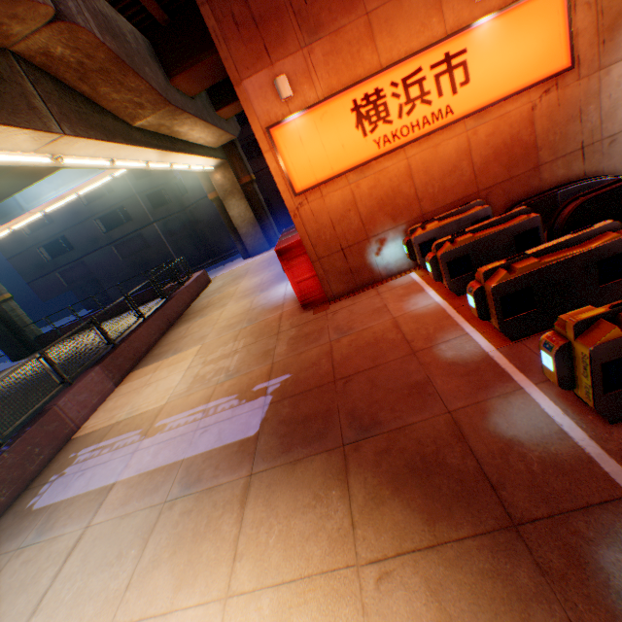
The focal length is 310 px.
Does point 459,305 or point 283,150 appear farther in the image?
point 283,150

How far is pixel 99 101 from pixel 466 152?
9516 millimetres

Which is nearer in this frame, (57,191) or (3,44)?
(3,44)

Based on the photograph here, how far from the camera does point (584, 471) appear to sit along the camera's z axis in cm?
298

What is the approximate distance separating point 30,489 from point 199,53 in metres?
12.6

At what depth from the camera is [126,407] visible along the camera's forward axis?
8633 mm

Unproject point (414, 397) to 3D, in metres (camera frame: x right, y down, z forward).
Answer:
(1.55, 1.30, 4.66)

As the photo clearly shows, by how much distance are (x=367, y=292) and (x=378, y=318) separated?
66.8 inches

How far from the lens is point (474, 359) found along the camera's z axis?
485cm

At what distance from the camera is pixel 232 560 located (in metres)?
3.64

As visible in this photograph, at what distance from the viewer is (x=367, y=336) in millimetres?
6699

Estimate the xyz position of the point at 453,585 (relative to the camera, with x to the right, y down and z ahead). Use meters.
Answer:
(1.22, 2.35, 2.66)

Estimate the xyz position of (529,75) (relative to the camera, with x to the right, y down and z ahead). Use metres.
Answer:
(4.85, -5.24, 6.91)

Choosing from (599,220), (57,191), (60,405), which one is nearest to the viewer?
(599,220)

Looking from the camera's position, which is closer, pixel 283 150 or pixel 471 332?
pixel 471 332

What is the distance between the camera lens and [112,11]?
25.4 feet

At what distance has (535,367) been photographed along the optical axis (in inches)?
167

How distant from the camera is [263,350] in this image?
8.23 metres

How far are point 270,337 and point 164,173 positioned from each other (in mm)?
31684

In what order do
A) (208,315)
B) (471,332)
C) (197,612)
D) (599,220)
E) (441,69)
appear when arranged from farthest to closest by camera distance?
(208,315) > (441,69) > (599,220) > (471,332) > (197,612)

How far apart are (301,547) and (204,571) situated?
1.25 metres

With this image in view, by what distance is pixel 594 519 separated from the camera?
266 cm

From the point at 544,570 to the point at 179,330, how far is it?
13.2m
